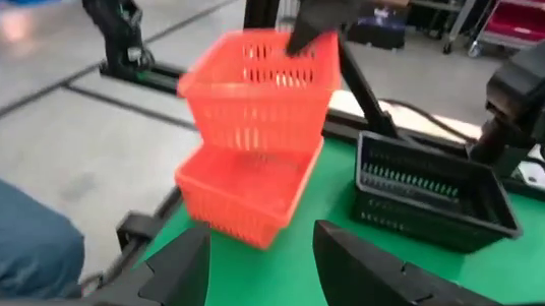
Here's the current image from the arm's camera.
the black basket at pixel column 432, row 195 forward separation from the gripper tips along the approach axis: 271 mm.
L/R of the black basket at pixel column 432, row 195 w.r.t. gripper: Right.
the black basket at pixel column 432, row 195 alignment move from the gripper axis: Right: 237 mm, down: 105 mm.
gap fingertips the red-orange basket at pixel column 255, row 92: 162 mm.
